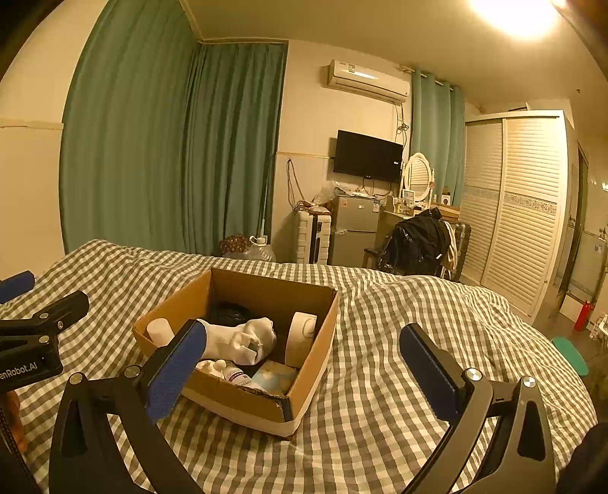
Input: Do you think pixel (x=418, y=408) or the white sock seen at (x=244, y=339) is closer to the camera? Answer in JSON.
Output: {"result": "pixel (x=418, y=408)"}
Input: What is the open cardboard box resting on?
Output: The open cardboard box is resting on a bed with a checkered cover.
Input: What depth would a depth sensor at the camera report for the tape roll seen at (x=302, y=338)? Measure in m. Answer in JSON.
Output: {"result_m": 0.277}
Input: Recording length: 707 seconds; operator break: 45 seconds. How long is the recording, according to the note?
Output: 707 seconds
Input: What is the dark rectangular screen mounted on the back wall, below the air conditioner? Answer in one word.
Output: Television
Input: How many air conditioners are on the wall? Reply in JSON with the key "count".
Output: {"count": 1}
